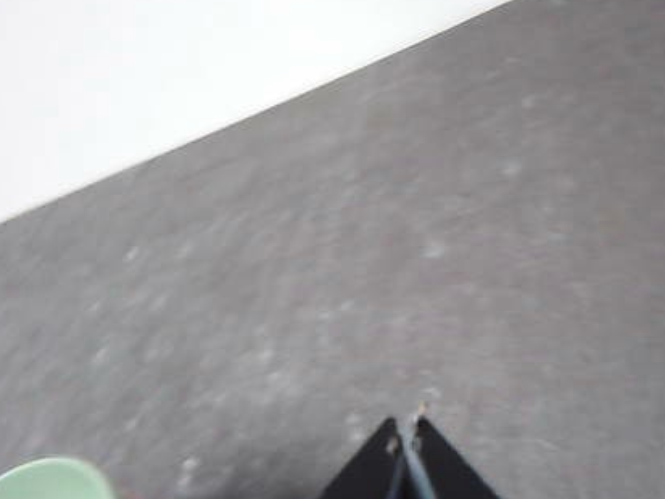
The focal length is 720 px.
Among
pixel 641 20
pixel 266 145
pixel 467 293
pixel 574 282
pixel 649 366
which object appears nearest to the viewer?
pixel 649 366

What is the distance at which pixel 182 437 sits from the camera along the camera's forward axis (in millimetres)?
505

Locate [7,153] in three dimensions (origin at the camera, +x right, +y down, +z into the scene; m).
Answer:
(-0.387, -0.113, 0.930)

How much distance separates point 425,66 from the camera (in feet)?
2.335

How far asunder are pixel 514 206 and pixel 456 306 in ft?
0.296

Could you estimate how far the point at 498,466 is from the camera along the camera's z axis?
0.358 meters

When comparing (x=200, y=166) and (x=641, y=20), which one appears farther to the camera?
(x=200, y=166)

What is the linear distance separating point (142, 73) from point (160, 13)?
7.5 centimetres

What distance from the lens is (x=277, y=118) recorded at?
80.5 cm

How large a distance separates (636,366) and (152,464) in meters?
0.325

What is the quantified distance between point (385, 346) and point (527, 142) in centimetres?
19.7

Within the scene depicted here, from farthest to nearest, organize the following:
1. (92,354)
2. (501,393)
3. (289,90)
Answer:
(289,90), (92,354), (501,393)

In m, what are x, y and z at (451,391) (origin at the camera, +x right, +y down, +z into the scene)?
(0.068, 0.082, 0.408)

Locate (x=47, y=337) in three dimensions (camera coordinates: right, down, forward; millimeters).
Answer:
(-265, 83, 710)

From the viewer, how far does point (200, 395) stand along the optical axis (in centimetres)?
53.0

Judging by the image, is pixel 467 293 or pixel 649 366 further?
pixel 467 293

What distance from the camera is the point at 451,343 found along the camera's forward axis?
435 mm

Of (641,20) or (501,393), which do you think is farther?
(641,20)

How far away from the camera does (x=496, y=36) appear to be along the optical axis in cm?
68.3

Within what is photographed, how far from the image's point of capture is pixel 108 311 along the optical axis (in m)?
0.687

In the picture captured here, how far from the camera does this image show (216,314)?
1.939ft

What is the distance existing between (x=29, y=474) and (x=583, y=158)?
383 mm

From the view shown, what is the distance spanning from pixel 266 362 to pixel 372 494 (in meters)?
0.427
